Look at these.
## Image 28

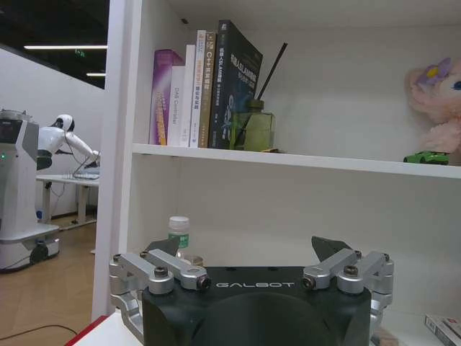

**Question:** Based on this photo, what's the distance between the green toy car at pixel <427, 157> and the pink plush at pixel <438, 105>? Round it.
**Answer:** That's roughly 20 centimetres.

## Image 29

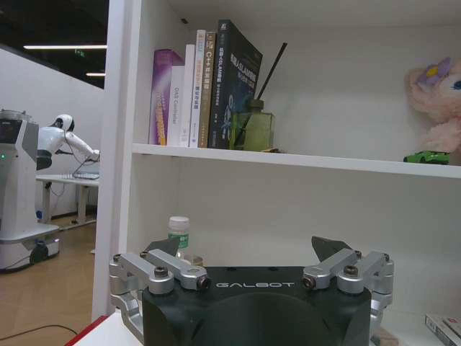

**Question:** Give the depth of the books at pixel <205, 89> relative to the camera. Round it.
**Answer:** The depth is 57 centimetres.

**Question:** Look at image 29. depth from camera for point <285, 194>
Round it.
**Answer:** It's roughly 72 centimetres from the lens.

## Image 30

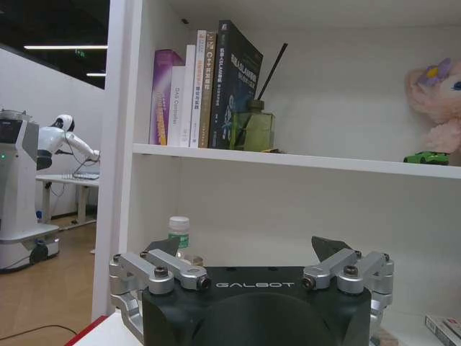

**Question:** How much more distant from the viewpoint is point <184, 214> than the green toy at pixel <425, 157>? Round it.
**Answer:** My estimate is 32 centimetres.

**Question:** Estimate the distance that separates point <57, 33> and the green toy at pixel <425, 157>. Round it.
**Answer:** Close to 777 centimetres.

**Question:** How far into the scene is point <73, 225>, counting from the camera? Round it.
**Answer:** 369 centimetres.

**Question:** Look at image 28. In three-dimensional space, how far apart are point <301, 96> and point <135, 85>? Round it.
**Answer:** Straight line: 39 centimetres.

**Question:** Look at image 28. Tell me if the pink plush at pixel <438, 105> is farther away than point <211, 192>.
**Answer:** Nope.

